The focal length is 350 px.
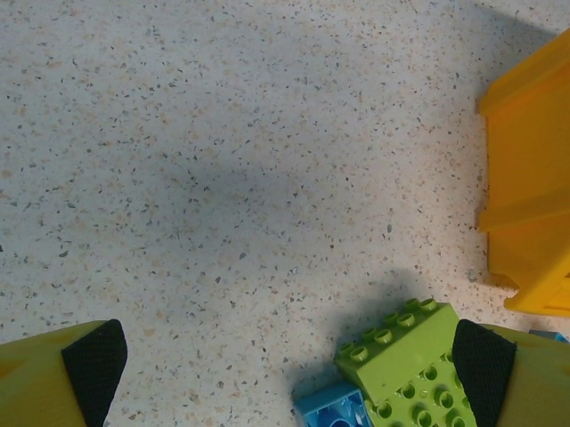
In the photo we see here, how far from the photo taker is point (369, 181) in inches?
8.92

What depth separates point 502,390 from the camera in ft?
0.241

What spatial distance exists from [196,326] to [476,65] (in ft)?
0.927

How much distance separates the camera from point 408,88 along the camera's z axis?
25.2 centimetres

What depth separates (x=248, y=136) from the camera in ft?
0.706

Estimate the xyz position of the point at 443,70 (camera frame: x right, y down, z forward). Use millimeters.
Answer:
(122, -110, 264)

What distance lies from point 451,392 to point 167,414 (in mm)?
148

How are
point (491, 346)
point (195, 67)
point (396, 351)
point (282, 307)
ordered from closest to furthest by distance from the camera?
point (491, 346) → point (396, 351) → point (282, 307) → point (195, 67)

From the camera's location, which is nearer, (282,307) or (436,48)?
(282,307)

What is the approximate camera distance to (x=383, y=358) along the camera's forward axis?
168 mm

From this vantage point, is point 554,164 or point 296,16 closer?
point 554,164

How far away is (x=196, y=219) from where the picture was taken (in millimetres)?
196

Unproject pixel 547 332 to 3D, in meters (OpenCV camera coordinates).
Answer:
(0.164, 0.075, 0.215)

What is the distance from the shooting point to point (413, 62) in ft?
0.852

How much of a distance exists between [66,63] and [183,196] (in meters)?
0.105

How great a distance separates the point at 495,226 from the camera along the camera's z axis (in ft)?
0.729

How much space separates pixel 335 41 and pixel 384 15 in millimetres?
52
